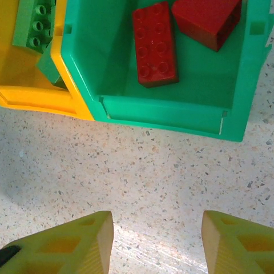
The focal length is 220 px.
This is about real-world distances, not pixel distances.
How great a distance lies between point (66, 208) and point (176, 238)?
0.125m

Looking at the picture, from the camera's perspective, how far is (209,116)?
0.147 m

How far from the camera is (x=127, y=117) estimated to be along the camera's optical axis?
17.8 centimetres

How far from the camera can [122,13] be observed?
0.189 meters

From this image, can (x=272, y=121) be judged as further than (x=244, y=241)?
Yes

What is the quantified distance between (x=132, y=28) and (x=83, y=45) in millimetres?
73

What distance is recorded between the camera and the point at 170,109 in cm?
15.6

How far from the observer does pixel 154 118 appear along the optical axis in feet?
0.552

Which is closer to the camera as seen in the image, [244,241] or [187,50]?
[244,241]

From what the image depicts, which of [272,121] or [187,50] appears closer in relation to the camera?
[272,121]

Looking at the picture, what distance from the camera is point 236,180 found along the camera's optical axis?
0.177 m

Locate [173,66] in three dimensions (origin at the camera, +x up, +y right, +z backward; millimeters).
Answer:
(56, 29, -175)

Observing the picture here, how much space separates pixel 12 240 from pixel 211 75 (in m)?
0.298

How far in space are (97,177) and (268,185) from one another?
0.157m

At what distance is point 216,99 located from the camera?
0.181 meters

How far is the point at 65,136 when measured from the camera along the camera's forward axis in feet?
0.825

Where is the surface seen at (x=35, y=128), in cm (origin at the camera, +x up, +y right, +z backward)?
(1.0, -11.8, -27.0)
